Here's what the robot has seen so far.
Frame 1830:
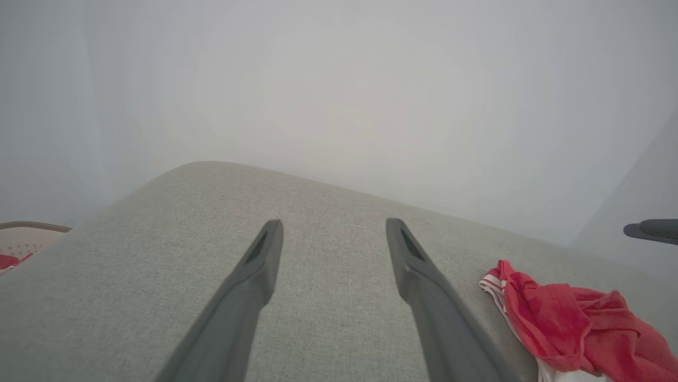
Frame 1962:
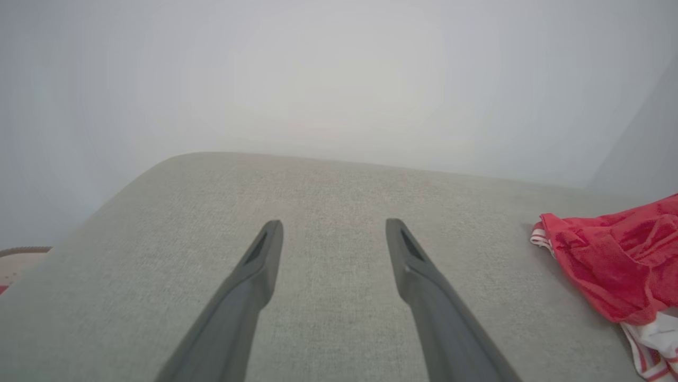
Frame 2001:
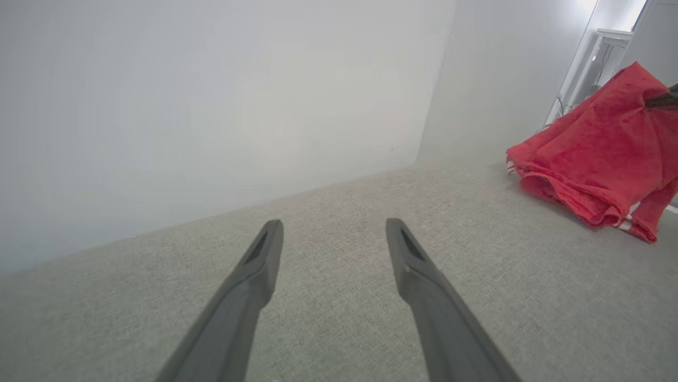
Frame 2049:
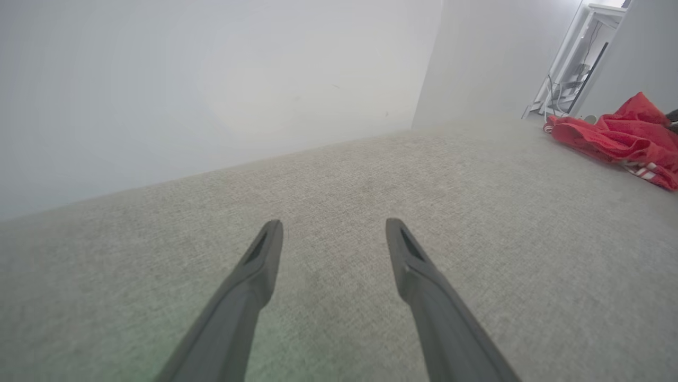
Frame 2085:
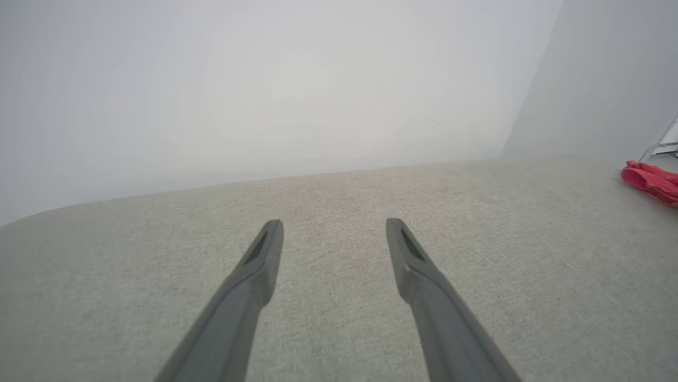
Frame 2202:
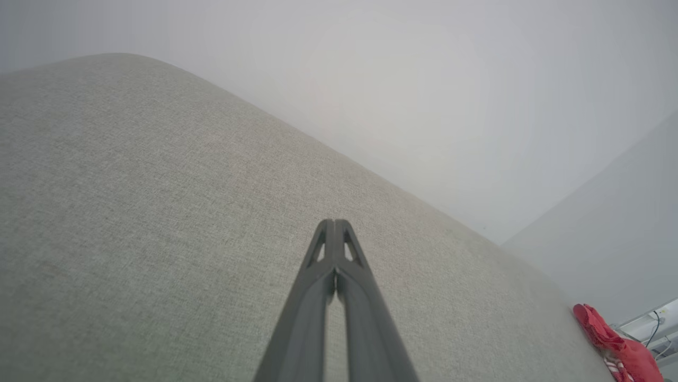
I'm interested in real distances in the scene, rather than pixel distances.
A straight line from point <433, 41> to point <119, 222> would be 0.567 m long.
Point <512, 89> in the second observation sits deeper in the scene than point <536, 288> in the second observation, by 0.341 m.
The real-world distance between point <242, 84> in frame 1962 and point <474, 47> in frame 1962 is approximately 0.488 m.
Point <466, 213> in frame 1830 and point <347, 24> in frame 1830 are 0.550 m apart.
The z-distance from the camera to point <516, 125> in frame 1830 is 0.592 m.
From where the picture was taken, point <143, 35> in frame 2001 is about 0.289 m away.
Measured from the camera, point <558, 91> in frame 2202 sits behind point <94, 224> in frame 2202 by 0.380 m.
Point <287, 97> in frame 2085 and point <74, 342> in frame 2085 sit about 0.416 m from each other.
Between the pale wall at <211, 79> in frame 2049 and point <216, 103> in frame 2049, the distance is 0.030 m.
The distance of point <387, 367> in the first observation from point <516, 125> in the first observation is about 0.607 m.
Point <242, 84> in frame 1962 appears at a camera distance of 0.554 m.
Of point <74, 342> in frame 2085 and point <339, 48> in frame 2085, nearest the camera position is point <74, 342> in frame 2085.
